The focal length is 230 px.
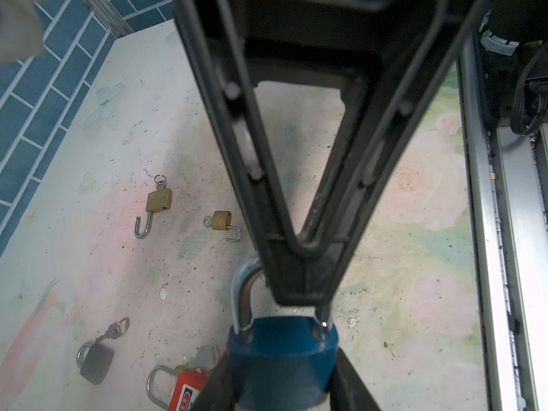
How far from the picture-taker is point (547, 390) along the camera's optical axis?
0.135m

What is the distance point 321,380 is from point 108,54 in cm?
78.5

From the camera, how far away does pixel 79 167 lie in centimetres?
45.1

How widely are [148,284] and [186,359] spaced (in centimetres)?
10.3

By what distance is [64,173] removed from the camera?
0.463 meters

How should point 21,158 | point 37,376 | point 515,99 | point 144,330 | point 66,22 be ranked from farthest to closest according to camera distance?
point 66,22 > point 21,158 > point 37,376 > point 144,330 > point 515,99

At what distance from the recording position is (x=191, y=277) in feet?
0.869

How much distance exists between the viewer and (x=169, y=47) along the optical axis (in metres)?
0.503

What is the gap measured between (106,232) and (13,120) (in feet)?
1.144

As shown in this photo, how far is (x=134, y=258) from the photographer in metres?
0.310

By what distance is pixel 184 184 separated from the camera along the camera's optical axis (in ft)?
1.083

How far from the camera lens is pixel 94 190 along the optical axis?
0.405m

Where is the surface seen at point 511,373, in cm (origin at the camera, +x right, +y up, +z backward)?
(16.3, -10.6, -14.3)

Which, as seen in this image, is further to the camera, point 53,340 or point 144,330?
point 53,340

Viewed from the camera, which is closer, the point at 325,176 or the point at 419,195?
the point at 325,176

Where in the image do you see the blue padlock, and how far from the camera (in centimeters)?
(283, 359), 6.9 centimeters

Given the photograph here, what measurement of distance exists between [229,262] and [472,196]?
0.791 feet

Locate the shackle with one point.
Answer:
(242, 299)

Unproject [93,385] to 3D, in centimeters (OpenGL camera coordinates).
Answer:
(-20.8, -19.3, -25.6)

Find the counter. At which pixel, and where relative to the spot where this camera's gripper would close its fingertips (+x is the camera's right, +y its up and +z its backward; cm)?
(406, 249), offset (11.4, 2.1, -10.7)
